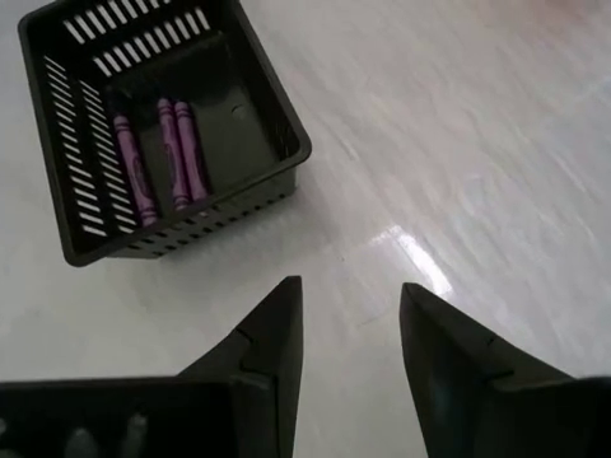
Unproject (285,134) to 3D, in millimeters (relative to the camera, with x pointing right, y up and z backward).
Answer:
(-9, 44, -191)

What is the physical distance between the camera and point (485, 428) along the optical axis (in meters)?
0.062

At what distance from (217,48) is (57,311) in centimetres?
18.0

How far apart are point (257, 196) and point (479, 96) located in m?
0.133

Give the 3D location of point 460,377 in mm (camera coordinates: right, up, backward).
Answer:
(26, -25, -69)

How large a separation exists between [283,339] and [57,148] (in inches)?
7.02

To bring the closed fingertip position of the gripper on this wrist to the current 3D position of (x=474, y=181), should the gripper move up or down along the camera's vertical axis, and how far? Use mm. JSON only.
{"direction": "up", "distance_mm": 42}

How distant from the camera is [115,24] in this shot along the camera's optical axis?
0.239 m

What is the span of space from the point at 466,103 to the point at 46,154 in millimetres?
211

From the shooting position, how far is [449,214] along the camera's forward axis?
0.662ft

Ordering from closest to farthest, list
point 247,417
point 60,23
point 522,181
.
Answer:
point 247,417 < point 522,181 < point 60,23

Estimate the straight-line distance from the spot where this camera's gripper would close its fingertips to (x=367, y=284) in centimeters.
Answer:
9.1

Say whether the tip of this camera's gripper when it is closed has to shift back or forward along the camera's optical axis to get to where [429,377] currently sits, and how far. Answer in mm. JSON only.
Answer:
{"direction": "back", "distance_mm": 27}

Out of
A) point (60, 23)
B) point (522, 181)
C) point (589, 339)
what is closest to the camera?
point (589, 339)

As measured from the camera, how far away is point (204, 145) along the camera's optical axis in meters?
0.239

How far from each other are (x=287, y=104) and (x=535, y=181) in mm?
127

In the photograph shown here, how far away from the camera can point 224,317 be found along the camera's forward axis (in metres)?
0.206

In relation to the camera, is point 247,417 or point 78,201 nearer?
point 247,417

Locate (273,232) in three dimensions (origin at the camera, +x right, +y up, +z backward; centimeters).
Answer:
(-1.7, -0.2, -21.6)

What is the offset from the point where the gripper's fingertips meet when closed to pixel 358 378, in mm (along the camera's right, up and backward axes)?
(11, -49, -76)

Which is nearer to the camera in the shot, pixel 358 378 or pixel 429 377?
pixel 429 377

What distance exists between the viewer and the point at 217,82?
0.827 feet

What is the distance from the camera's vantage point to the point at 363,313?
19.4 cm

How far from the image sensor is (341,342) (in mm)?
191

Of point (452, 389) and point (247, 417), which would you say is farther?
point (452, 389)

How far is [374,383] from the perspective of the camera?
0.600ft

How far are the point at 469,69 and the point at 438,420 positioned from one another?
20.5 cm
